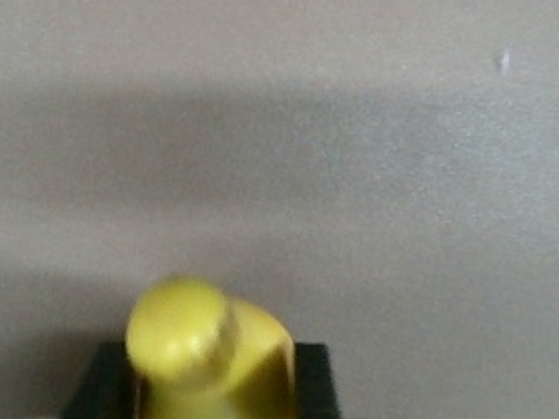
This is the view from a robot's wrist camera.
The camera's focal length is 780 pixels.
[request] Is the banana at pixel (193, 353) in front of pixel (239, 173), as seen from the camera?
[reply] Yes
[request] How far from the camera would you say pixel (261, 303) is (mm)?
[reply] Approximately 209 millimetres
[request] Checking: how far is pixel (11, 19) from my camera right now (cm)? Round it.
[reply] Approximately 18 centimetres
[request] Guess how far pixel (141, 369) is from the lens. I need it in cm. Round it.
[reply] Approximately 15 centimetres
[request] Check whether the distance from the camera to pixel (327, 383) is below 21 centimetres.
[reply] Yes
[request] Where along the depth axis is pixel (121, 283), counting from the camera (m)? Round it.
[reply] Approximately 0.20 metres
